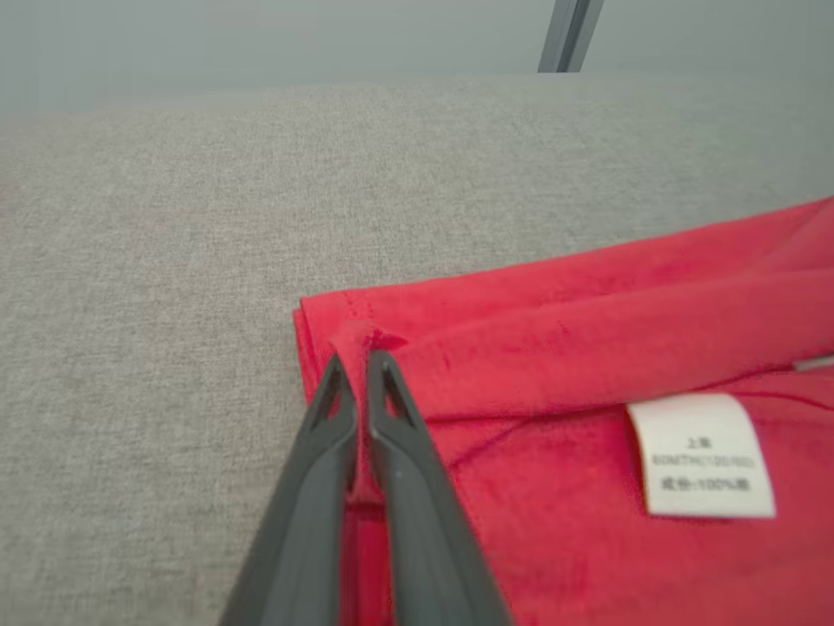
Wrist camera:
To grasp the white rectangular label at column 706, row 481, the gripper must open about 27 mm.
Of the soft red cloth garment at column 703, row 568 and the grey cushion at column 62, row 402, the camera is closer to the soft red cloth garment.
Measured from the camera, the white rectangular label at column 706, row 481 is 94 mm away.
